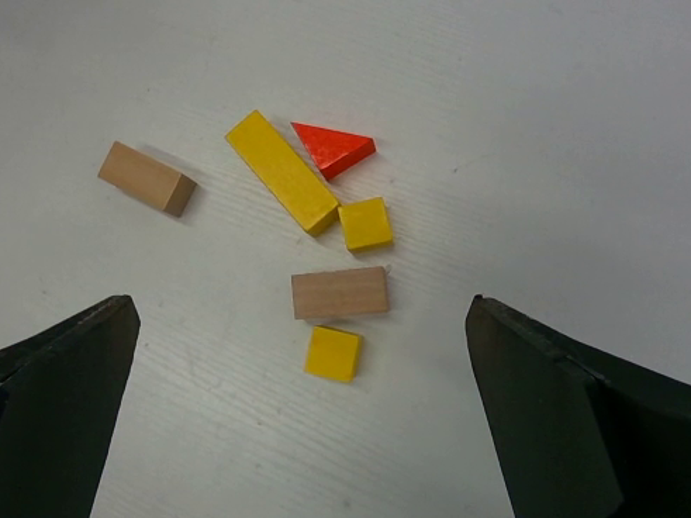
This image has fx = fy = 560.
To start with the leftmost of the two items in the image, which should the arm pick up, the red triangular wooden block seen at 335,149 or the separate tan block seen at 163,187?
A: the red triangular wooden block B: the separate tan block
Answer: B
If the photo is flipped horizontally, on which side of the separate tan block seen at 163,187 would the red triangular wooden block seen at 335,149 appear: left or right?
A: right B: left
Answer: B
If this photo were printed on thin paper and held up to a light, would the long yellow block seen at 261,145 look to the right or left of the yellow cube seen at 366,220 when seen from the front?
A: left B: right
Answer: A
